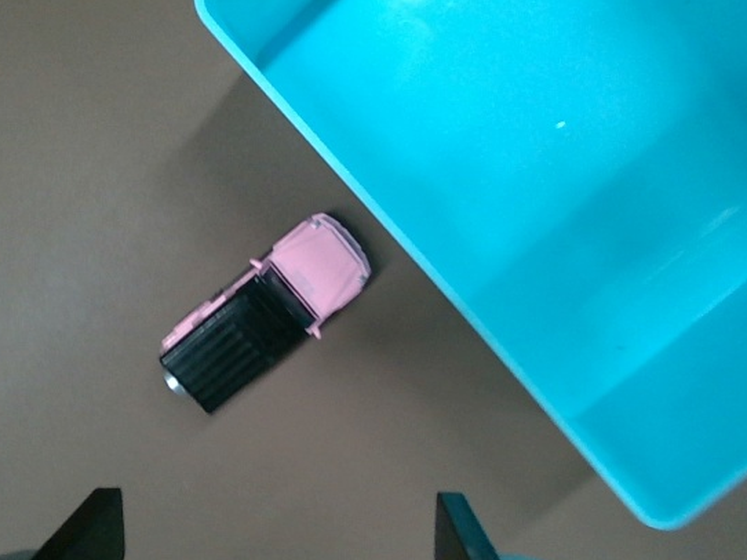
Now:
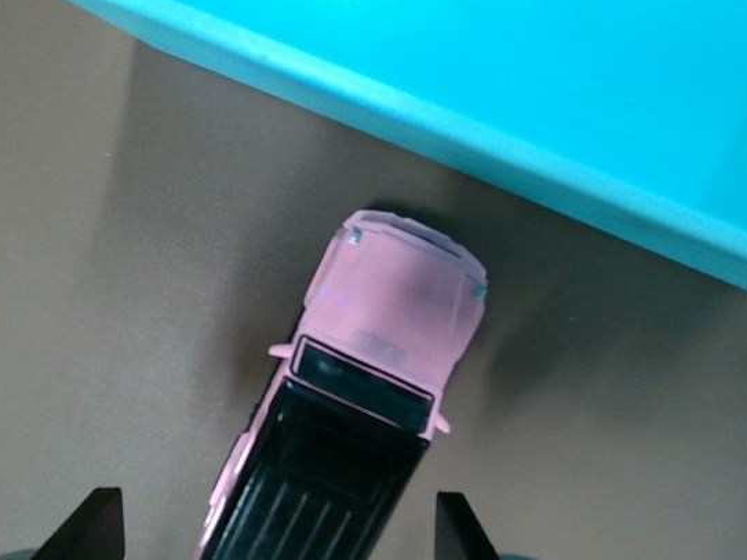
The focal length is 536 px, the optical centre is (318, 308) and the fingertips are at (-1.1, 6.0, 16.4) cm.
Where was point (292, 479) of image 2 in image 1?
[238, 324]
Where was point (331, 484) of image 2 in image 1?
[255, 334]
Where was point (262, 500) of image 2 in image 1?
[218, 327]
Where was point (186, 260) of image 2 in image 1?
[217, 195]
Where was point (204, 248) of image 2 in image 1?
[231, 194]
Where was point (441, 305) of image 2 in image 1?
[341, 277]
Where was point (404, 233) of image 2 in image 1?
[340, 235]
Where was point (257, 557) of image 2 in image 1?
[202, 357]
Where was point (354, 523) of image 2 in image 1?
[258, 357]
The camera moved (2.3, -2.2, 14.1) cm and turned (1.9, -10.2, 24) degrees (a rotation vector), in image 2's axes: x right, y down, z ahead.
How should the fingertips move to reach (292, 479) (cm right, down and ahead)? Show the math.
Match in image 1: (238, 324)
Lens distortion: small
With the camera's turn undone = (238, 324) rotated by (-1.9, 10.2, -24) degrees = (348, 352)
Disparity in y = 352 - 479 = -127 px
Pixels from centre = 352 - 308 = 44 px
Depth = (focal length * move down - pixels from centre * move ahead) / disparity = (536 * (-2.2) - 44 * 14.1) / (-127) = (-1179.2 - 620.4) / (-127) = -1799.6 / (-127) = 14.2 cm
Right of the camera = (x - centre x) * depth / focal length = (292 - 318) * 14.2 / 536 = -0.7 cm
Down from the camera = (y - centre y) * depth / focal length = (479 - 308) * 14.2 / 536 = 4.5 cm
Offset = (right, down, depth) - fingertips = (-0.7, 4.5, 14.2) - (-1.1, 6.0, 16.4) = (0.4, -1.5, -2.2) cm
Would the fingertips close on that exact spot? maybe
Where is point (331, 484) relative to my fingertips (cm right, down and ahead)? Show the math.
Match in image 1: (255, 334)
Lens distortion: small
With the camera's turn undone = (255, 334) rotated by (-1.9, 10.2, -24) degrees = (368, 355)
Disparity in y = 355 - 484 = -129 px
Pixels from centre = 355 - 308 = 47 px
Depth = (focal length * move down - pixels from centre * move ahead) / disparity = (536 * (-2.2) - 47 * 14.1) / (-129) = (-1179.2 - 662.7) / (-129) = -1841.9 / (-129) = 14.3 cm
Right of the camera = (x - centre x) * depth / focal length = (331 - 318) * 14.3 / 536 = 0.3 cm
Down from the camera = (y - centre y) * depth / focal length = (484 - 308) * 14.3 / 536 = 4.7 cm
Offset = (right, down, depth) - fingertips = (0.3, 4.7, 14.3) - (-1.1, 6.0, 16.4) = (1.4, -1.3, -2.1) cm
Would the fingertips close on that exact spot? maybe
